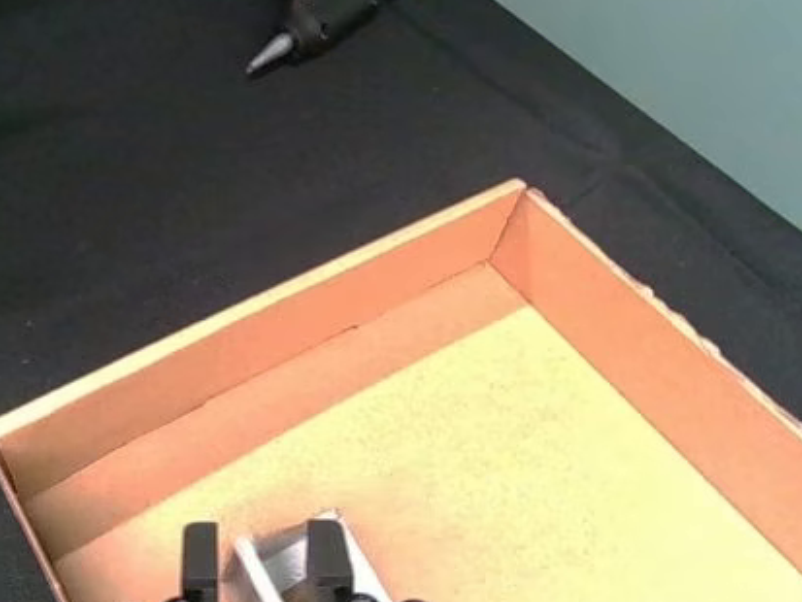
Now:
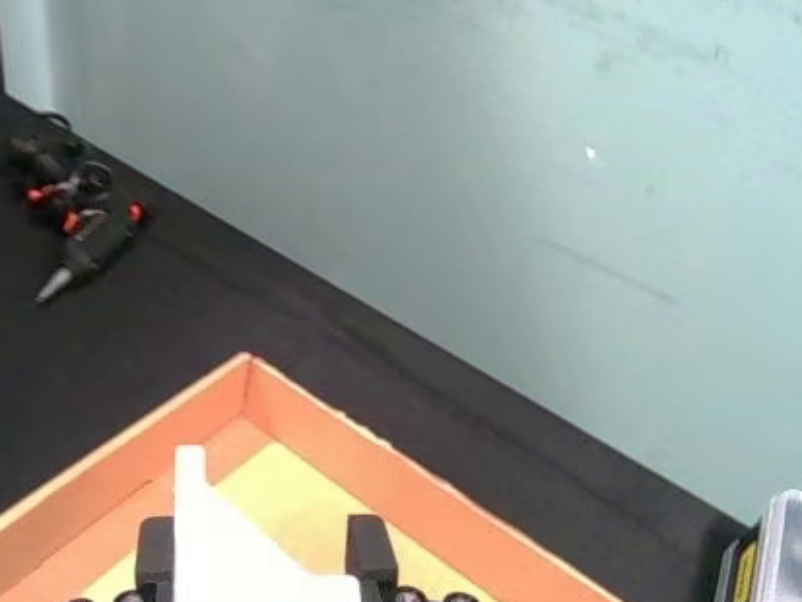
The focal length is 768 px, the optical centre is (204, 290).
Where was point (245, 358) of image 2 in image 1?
[517, 189]
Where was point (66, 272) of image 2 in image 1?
[287, 40]
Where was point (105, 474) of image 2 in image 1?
[302, 311]
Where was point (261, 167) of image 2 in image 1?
out of view
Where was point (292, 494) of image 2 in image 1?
[542, 382]
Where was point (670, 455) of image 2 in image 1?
out of view
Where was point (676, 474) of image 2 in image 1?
out of view
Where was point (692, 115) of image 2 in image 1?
out of view
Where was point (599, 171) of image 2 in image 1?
out of view
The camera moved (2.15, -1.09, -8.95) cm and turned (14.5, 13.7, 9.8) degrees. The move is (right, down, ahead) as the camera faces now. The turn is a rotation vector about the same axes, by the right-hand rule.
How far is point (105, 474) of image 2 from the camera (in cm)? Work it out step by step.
Same point in image 1: (302, 311)
Lens distortion: small
With the camera's turn undone = (302, 311) rotated by (-14.5, -13.7, -9.8) degrees = (137, 509)
Parallax in y = 509 - 474 = 35 px
Pixels from centre = 509 - 290 = 219 px
Depth = (focal length * move down - pixels from centre * move ahead) / parallax = (768 * (-1.09) - 219 * (-8.95)) / 35 = (-837.12 - (-1960.05)) / 35 = 1122.93 / 35 = 32.1 cm
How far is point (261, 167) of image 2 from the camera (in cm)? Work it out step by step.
Same point in image 1: out of view, so can't triangulate
Depth by eye: about 88.5 cm
